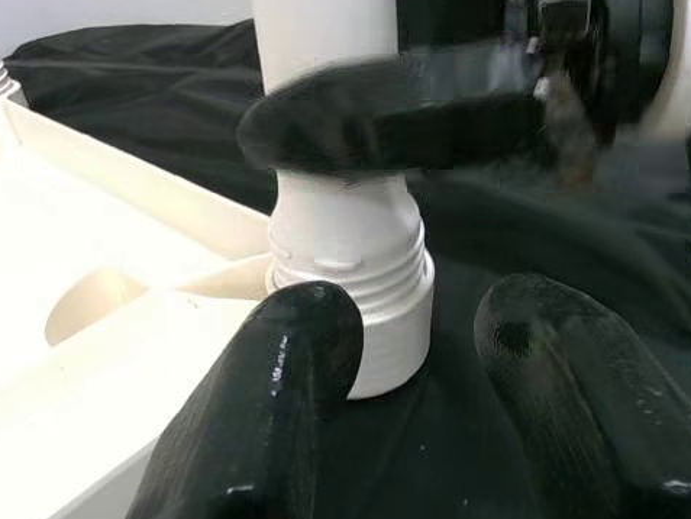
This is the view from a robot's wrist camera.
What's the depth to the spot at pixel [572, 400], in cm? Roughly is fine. 6
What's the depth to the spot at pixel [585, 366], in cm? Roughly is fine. 7
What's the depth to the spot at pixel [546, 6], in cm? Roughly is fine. 13
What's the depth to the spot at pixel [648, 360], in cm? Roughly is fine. 7
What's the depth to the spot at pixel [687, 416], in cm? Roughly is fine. 6
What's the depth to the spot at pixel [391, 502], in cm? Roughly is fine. 19
